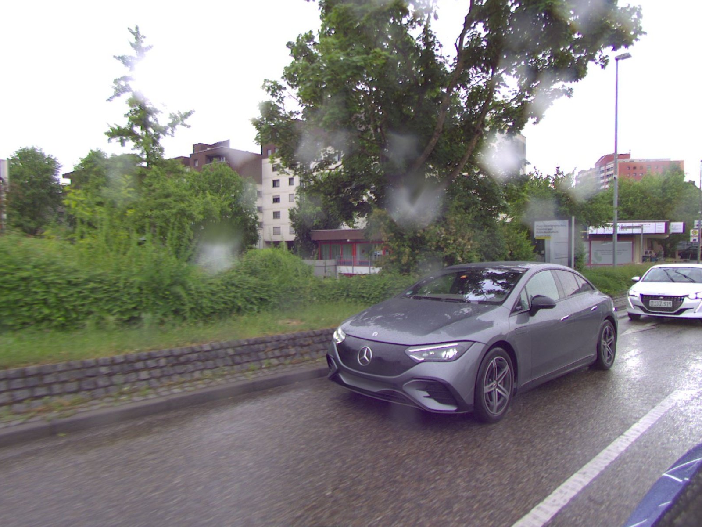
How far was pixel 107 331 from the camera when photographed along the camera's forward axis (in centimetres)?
568

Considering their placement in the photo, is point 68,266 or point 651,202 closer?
point 68,266

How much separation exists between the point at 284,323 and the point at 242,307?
5.16 ft

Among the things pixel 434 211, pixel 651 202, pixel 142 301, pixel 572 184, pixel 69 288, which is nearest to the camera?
pixel 69 288

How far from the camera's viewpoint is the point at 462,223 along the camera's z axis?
11435mm

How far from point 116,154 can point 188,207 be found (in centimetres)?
485

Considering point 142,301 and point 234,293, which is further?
point 234,293

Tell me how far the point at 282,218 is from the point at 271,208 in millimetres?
3262

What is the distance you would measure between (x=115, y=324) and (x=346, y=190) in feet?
35.0

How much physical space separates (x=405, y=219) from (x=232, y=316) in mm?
5916

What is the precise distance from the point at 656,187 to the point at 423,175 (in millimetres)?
57853

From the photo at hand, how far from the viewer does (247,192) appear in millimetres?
48403

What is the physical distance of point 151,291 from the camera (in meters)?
6.55

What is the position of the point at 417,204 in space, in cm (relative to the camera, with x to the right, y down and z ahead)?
(169, -146, 1127)

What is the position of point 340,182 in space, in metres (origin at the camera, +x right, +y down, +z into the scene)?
(-0.37, -2.68, 14.91)

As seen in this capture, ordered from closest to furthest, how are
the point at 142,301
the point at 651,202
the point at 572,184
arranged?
the point at 142,301, the point at 572,184, the point at 651,202

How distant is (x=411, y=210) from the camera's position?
38.4 feet

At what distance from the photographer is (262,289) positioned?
28.3 ft

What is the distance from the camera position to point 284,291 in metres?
8.90

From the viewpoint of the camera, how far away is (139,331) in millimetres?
5711

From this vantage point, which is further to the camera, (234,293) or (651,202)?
(651,202)

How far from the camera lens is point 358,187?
544 inches

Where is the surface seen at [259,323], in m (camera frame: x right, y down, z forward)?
(-1.38, 0.87, 6.51)
